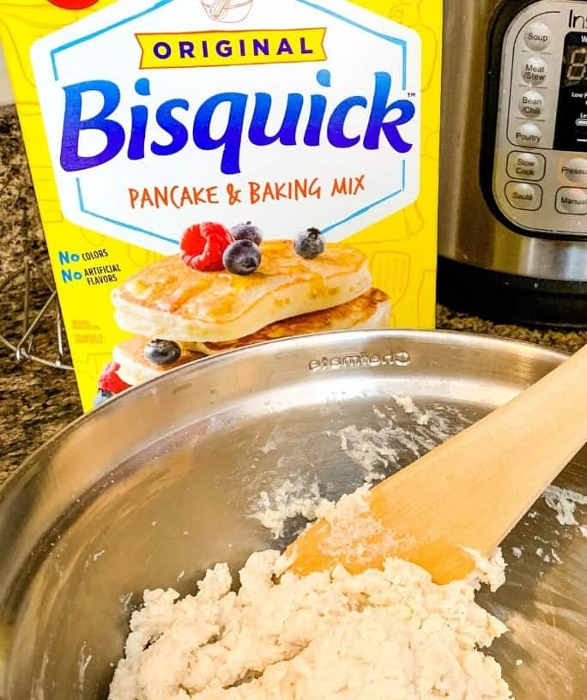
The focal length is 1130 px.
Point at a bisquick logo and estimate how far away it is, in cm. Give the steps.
Pixel: (232, 129)
Opposite edges: (64, 126), (414, 113)
Apparent size = sqrt((414 - 64)**2 + (126 - 113)**2) = 350 px
Physical size ~ 15.3 cm
Depth = focal length * physical size / apparent size = 1130 * 15.3 / 350 = 49.4 cm
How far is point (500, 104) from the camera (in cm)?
53.4
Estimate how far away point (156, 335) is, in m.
0.52
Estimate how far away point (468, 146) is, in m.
0.55
